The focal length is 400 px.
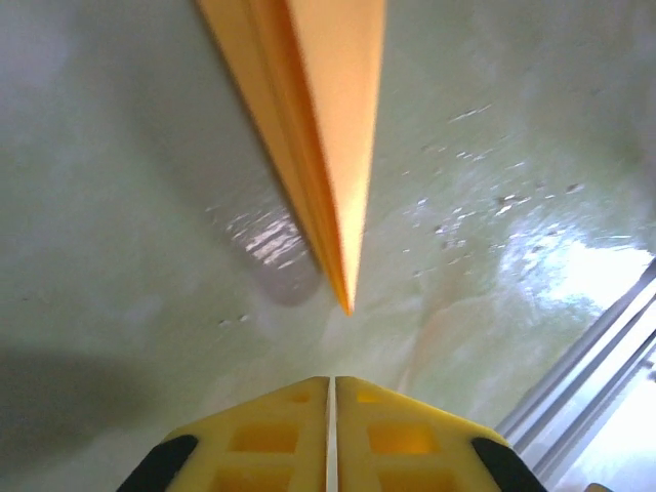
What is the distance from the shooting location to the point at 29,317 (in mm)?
67

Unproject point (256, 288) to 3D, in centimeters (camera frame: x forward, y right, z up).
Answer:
(8.8, -1.6, -0.9)

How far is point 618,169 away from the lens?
0.158 meters

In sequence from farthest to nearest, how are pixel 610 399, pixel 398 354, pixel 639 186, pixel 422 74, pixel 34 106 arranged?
pixel 610 399 → pixel 639 186 → pixel 398 354 → pixel 422 74 → pixel 34 106

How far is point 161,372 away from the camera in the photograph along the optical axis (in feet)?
0.269

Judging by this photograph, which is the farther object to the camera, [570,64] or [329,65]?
[570,64]

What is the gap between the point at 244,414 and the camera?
0.072 meters

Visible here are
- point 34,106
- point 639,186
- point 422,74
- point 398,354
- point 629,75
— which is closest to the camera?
point 34,106

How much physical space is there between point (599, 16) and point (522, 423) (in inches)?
6.15

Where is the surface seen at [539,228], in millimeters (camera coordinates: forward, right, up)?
(140, 74, 6)

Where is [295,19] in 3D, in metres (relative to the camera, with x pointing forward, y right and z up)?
(0.072, -0.006, 0.041)

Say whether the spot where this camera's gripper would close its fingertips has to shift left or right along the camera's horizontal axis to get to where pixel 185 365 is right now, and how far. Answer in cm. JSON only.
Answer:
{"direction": "left", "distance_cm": 3.1}

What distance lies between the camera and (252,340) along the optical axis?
0.091 meters

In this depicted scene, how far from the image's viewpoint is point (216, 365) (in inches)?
3.47

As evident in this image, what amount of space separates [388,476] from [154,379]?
5.1 cm

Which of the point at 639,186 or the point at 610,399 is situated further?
the point at 610,399

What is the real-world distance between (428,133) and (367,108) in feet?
0.072

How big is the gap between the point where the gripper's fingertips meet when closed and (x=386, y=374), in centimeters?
2.9

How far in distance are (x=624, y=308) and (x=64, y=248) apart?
23.5 centimetres

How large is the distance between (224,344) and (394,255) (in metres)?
0.048

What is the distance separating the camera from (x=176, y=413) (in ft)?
0.284

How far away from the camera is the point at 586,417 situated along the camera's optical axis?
211mm

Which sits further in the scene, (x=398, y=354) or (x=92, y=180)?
(x=398, y=354)

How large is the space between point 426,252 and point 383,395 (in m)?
0.047

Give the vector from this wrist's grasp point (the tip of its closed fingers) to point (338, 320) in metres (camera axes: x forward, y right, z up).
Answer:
(0.008, 0.002, 0.011)

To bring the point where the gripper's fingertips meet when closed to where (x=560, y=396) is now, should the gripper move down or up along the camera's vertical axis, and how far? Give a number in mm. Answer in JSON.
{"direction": "down", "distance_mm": 40}

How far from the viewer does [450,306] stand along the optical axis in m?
0.125
